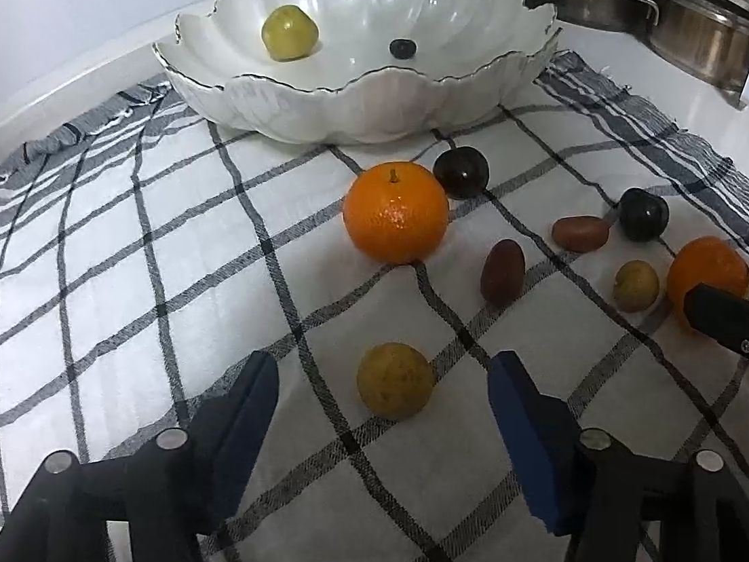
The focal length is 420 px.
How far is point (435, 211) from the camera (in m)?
0.18
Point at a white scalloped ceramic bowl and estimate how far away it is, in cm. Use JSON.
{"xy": [279, 108], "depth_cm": 18.5}
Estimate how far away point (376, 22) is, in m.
0.35
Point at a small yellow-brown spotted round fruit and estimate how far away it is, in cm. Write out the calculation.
Pixel: (394, 379)
Edges: (357, 367), (430, 396)
Apparent span = sqrt((430 - 357)^2 + (396 - 367)^2) = 79 px
True span: about 2.7 cm
Depth = focal length * true span / apparent span = 420 * 2.7 / 79 = 14.4 cm
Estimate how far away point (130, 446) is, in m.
0.13
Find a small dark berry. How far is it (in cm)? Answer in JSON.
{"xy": [401, 47], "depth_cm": 31.0}
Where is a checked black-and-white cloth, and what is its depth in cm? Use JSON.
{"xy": [82, 279], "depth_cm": 19.0}
